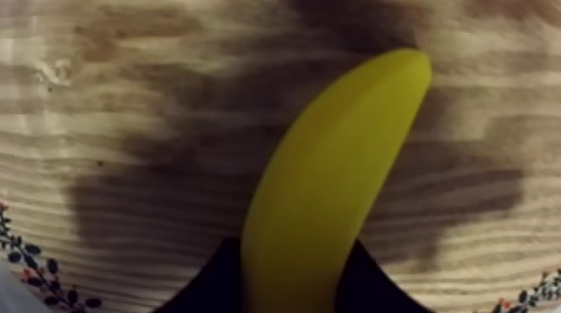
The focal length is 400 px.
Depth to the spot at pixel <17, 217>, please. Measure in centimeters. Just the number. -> 12.4
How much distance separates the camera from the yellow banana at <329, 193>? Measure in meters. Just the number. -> 0.093
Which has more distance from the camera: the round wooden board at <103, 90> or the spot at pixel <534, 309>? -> spot at pixel <534, 309>
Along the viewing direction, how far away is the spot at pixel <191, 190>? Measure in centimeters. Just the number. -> 12.6
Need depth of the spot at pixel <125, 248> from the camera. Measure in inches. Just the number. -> 5.2
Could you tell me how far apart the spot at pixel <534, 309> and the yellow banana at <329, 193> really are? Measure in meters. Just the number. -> 0.128
